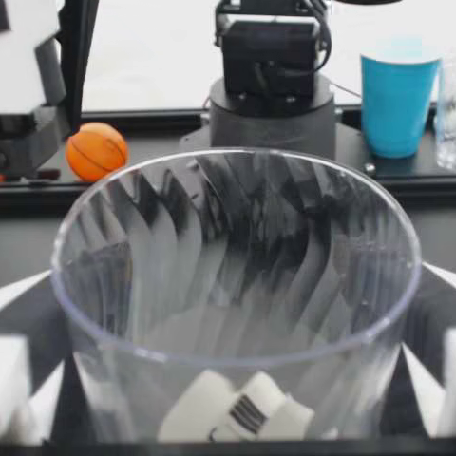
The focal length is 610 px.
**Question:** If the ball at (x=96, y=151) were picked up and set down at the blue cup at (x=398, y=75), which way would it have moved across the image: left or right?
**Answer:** right

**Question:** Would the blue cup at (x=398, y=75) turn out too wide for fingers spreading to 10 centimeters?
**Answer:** no

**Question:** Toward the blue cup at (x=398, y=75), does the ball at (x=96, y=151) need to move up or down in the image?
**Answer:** up

